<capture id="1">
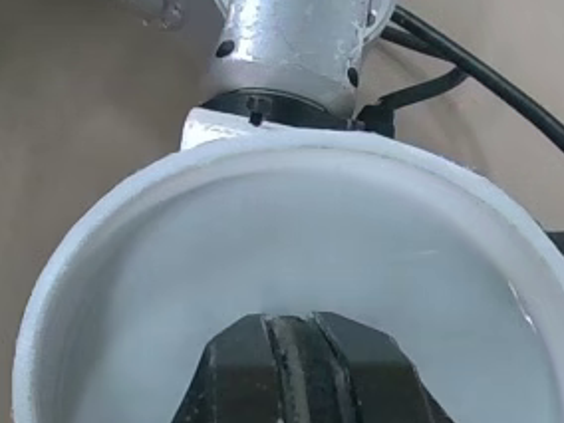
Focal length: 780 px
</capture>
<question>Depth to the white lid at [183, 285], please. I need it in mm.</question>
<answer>98 millimetres.</answer>
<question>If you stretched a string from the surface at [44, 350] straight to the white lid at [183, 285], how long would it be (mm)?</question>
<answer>19 millimetres.</answer>
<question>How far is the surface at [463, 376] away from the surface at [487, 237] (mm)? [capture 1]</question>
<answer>18 millimetres.</answer>
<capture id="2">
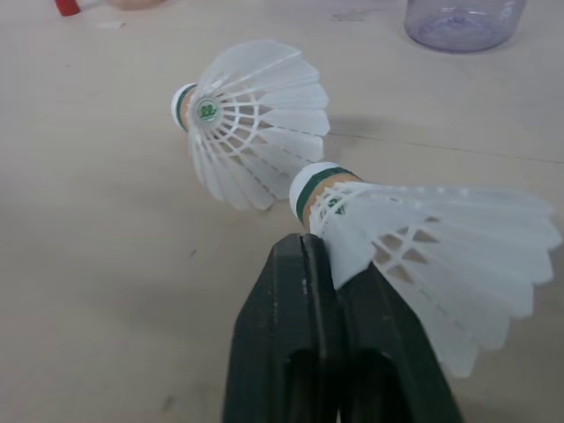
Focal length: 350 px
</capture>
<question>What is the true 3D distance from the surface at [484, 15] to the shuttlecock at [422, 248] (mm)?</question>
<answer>198 millimetres.</answer>
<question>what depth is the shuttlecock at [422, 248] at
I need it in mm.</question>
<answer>98 millimetres.</answer>
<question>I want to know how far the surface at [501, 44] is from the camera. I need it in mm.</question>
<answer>234 millimetres.</answer>
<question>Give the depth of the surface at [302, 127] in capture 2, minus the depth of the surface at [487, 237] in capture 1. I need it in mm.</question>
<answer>65 millimetres.</answer>
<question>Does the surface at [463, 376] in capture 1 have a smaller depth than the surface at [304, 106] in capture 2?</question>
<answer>Yes.</answer>
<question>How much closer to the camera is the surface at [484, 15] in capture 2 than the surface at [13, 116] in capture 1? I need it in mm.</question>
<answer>54 millimetres.</answer>
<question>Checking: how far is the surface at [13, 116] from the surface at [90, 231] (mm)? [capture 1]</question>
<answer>197 millimetres.</answer>
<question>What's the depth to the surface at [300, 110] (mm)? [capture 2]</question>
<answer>159 millimetres.</answer>
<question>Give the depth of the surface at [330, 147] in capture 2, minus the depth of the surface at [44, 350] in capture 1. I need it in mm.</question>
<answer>90 millimetres.</answer>
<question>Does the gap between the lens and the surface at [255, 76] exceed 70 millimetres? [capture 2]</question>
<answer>Yes.</answer>
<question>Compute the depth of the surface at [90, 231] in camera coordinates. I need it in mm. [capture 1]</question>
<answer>89 millimetres.</answer>
